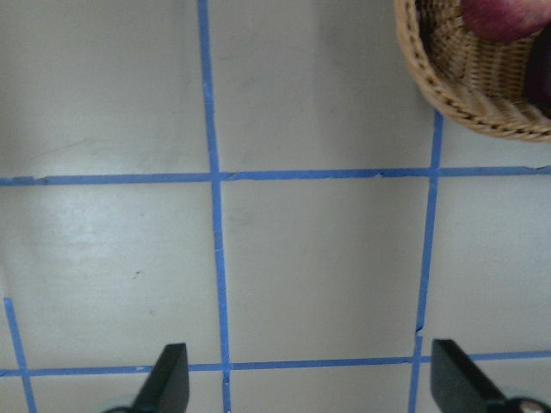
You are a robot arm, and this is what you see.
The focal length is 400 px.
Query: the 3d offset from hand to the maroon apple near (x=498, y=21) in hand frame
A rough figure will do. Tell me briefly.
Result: Head 19 centimeters to the right, 21 centimeters up and 23 centimeters forward.
